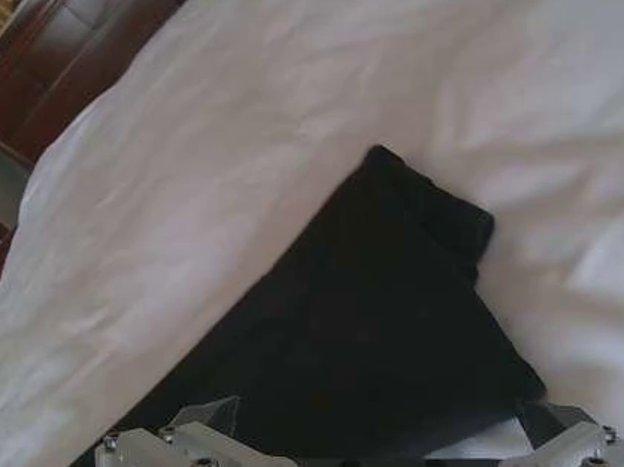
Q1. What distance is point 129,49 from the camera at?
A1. 290.6cm

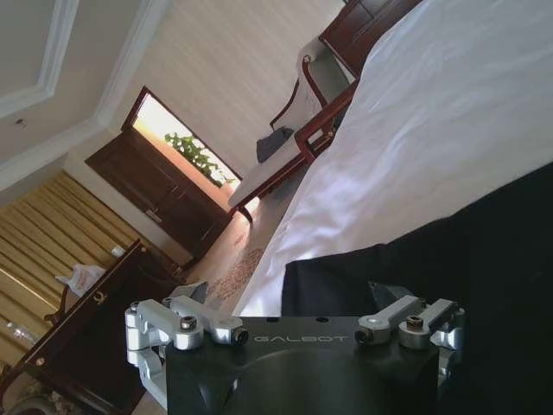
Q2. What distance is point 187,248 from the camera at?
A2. 456.0cm

